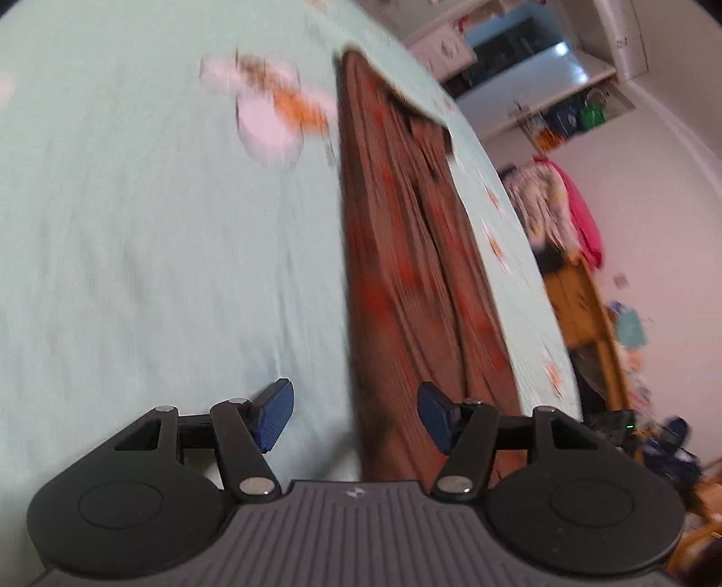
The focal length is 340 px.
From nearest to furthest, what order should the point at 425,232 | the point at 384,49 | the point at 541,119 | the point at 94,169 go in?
1. the point at 94,169
2. the point at 425,232
3. the point at 384,49
4. the point at 541,119

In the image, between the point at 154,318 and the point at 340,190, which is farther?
the point at 340,190

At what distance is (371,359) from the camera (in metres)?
0.191

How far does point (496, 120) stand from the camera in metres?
2.308

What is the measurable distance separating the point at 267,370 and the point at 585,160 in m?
2.870

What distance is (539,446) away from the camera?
69mm

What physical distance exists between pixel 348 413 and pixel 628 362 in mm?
2206

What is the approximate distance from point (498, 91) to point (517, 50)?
1.777 metres

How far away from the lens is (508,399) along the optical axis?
0.335 m

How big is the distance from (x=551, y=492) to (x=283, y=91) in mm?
313

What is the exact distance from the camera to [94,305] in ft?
0.293

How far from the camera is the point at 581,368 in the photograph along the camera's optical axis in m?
1.437

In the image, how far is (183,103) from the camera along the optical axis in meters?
0.151

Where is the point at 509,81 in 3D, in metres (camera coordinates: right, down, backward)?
(1.460, -2.147, -2.400)

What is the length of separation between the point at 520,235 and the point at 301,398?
109.8 centimetres

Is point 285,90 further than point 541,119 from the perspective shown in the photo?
No

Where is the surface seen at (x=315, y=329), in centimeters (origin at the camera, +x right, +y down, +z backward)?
(-2.1, 1.1, -17.7)

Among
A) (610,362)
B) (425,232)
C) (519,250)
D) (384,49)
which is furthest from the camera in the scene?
(610,362)

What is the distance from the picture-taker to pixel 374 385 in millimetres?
184

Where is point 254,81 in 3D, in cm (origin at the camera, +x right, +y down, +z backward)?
(-8.1, -18.1, -21.6)

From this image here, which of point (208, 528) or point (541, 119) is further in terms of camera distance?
point (541, 119)

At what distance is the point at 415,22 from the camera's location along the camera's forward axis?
159.4 centimetres
